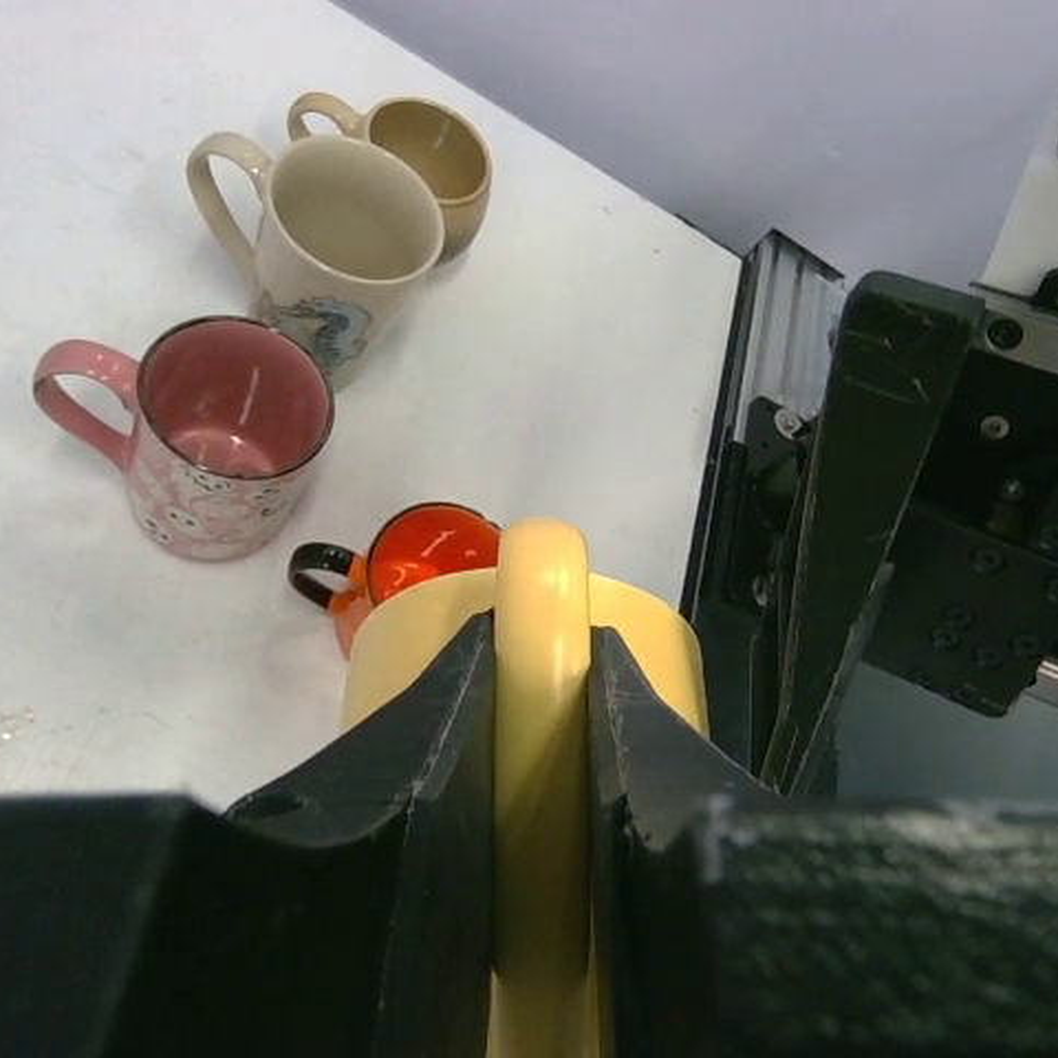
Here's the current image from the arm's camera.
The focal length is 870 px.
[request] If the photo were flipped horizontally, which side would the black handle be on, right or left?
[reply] right
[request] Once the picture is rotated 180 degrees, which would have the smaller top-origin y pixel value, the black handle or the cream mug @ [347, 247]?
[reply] the black handle
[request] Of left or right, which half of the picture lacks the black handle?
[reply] right
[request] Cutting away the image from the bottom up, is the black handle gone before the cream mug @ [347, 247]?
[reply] yes
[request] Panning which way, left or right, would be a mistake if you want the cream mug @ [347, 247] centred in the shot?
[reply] right
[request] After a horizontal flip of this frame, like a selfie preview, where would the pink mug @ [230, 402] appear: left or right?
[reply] right
